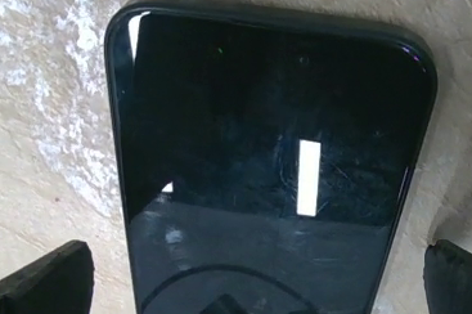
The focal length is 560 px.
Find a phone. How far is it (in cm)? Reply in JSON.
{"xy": [272, 99], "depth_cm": 12.2}
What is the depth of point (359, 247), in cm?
14.4
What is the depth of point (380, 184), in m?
0.131
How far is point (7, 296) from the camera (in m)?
0.101
